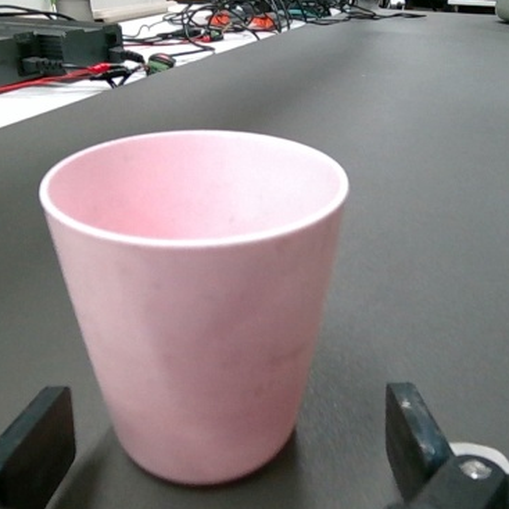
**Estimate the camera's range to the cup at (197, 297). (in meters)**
It's about 0.112 meters away.

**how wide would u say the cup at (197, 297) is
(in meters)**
Somewhere near 0.065 meters.

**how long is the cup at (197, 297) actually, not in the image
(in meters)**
Approximately 0.102 meters.

